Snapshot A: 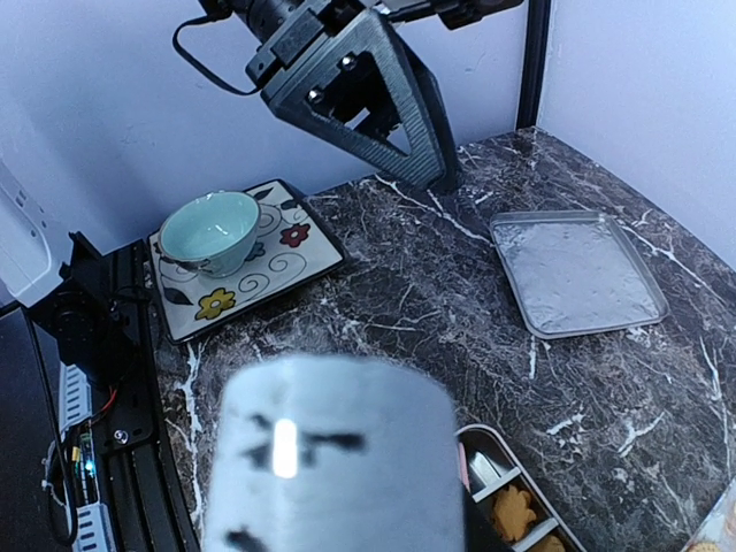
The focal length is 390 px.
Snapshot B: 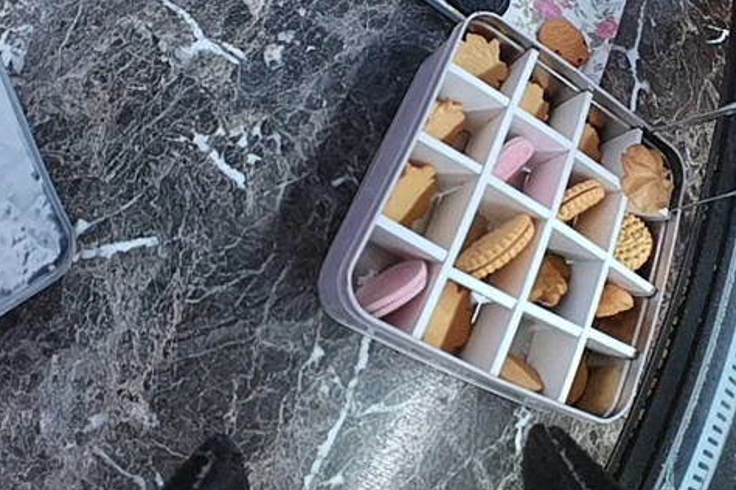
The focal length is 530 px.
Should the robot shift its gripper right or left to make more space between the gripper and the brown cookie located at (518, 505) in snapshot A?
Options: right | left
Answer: left
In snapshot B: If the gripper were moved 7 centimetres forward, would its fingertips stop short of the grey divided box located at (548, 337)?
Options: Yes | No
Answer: Yes
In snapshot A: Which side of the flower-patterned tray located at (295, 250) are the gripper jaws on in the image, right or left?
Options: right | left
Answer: right
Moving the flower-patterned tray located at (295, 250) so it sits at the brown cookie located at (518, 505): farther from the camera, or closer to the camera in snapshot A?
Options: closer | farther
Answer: closer
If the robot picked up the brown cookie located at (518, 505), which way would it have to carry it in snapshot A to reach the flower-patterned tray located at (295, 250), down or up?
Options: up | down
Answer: up
